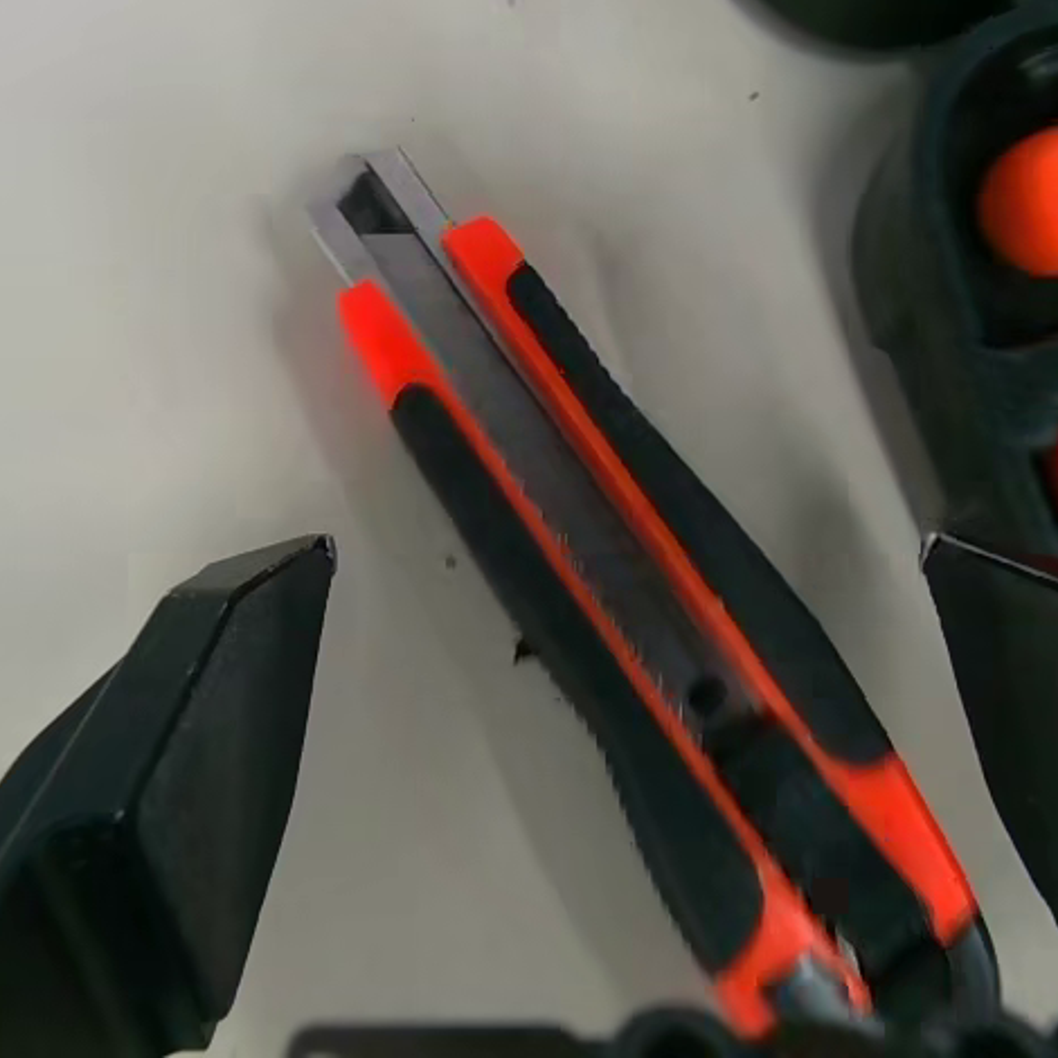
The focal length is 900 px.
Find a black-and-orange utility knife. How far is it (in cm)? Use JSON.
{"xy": [813, 888], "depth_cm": 9.3}
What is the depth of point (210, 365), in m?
0.12
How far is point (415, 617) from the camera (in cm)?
11.9
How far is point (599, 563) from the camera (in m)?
0.11
